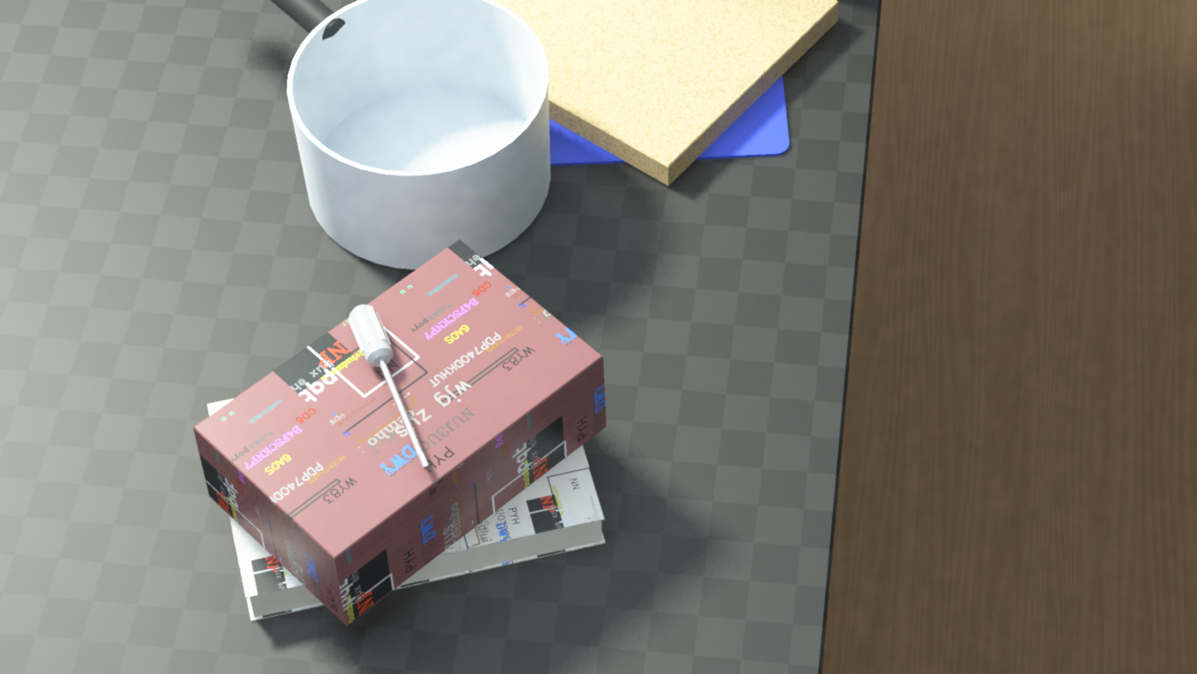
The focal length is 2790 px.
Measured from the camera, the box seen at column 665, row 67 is 192 cm away.
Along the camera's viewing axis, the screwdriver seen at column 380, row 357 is 165 cm out.
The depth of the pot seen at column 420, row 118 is 192 cm.
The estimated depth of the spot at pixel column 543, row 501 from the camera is 169 cm.
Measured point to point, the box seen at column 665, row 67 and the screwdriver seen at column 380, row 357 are 37 cm apart.
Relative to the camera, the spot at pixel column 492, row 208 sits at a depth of 181 cm.
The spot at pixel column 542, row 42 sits 194 cm from the camera.
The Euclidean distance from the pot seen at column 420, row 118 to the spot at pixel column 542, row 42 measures 10 cm.
